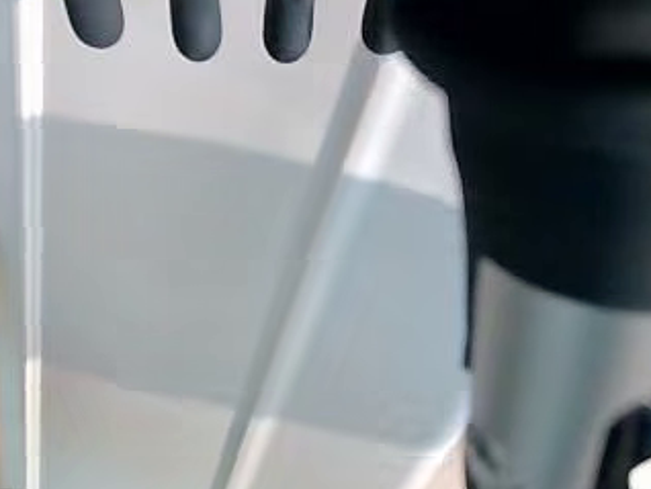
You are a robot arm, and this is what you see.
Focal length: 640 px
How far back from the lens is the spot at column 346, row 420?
26.7 cm

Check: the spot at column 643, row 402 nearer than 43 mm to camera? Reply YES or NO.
NO

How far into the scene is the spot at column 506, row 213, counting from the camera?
6.4 cm

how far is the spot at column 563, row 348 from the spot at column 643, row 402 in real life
1.0 cm

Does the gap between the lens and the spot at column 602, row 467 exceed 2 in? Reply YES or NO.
YES

